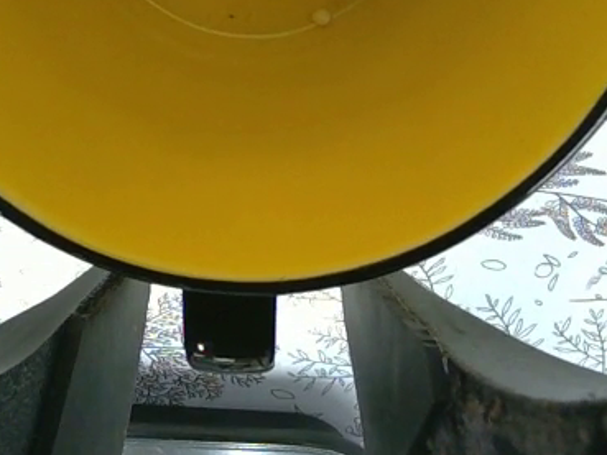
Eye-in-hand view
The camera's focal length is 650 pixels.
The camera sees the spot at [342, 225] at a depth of 3.4 in.
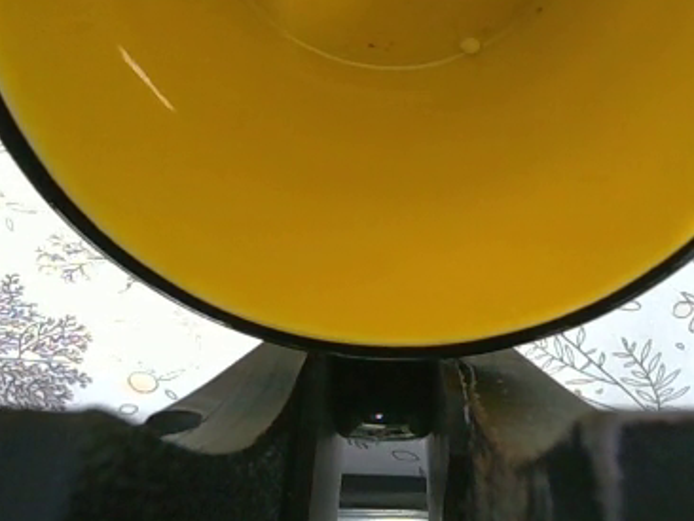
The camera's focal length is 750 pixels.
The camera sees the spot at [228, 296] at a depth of 3.5 in.
